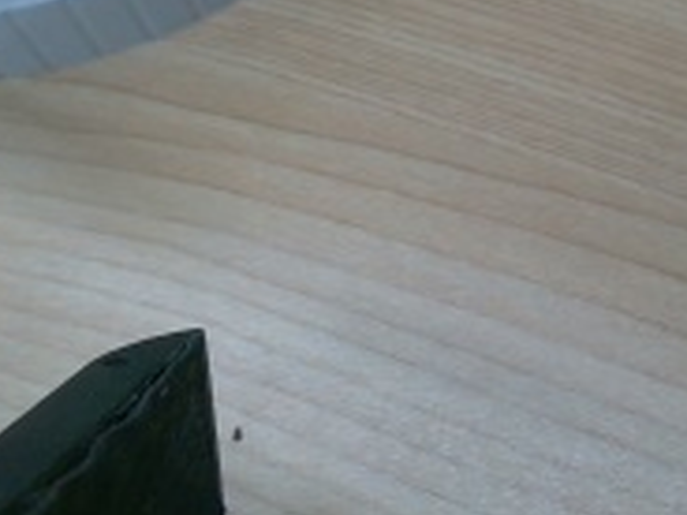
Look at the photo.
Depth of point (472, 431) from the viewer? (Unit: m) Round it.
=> About 0.12m from the camera.
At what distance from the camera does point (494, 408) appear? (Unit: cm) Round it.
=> Close to 12cm.
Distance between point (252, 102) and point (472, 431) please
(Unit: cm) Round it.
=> About 8cm apart.
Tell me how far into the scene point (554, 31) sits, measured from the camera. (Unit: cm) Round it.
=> Depth: 15cm.
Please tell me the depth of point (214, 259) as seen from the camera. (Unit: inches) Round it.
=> It's about 6in away.
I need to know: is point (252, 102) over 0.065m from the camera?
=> yes
